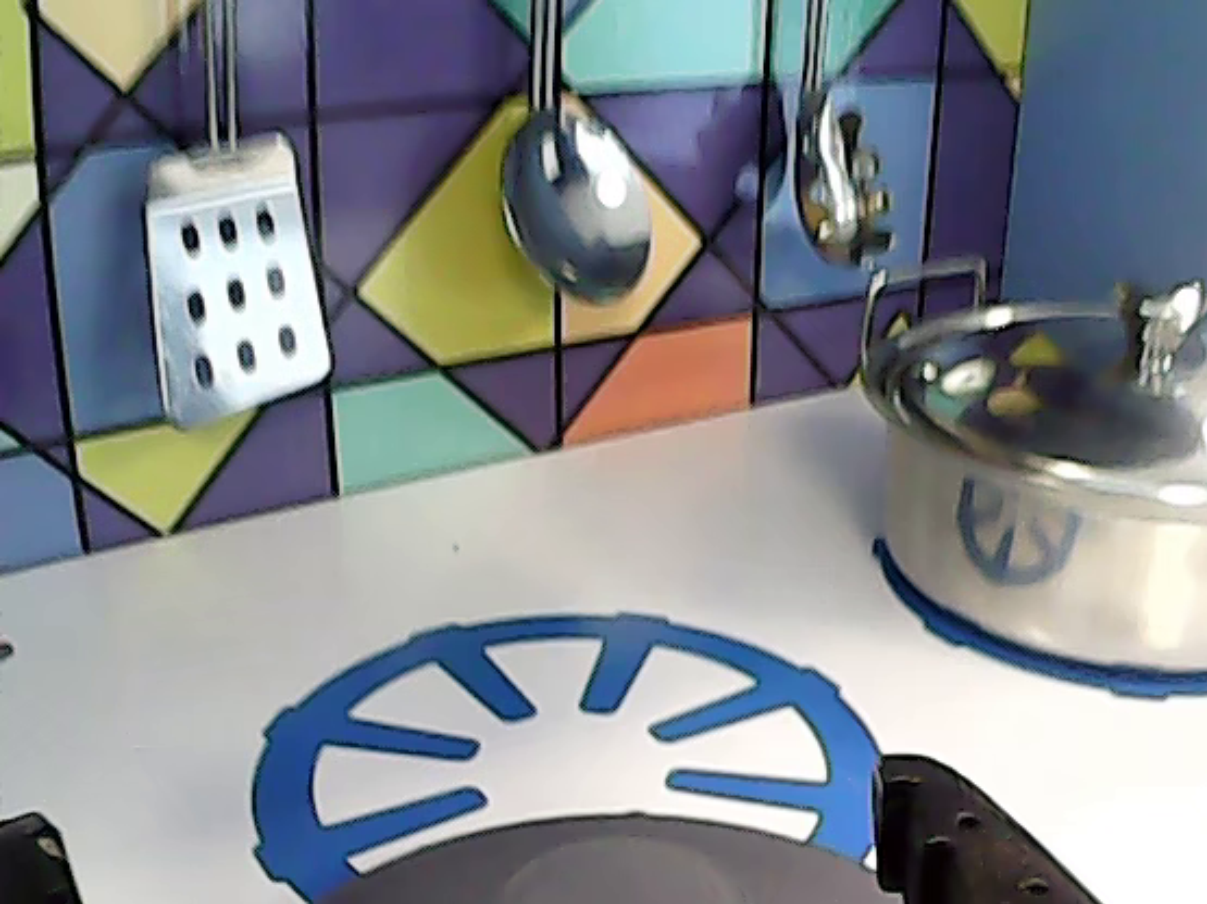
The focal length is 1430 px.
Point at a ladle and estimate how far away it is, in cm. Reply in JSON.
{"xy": [577, 207], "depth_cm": 29.8}
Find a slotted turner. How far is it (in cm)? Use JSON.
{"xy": [233, 274], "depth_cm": 27.0}
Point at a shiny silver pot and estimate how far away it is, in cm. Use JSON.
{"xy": [1121, 511], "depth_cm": 24.6}
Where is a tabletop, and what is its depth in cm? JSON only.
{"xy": [718, 544], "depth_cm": 30.9}
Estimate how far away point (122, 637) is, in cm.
25.1
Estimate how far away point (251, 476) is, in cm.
30.3
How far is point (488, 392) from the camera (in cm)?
33.6
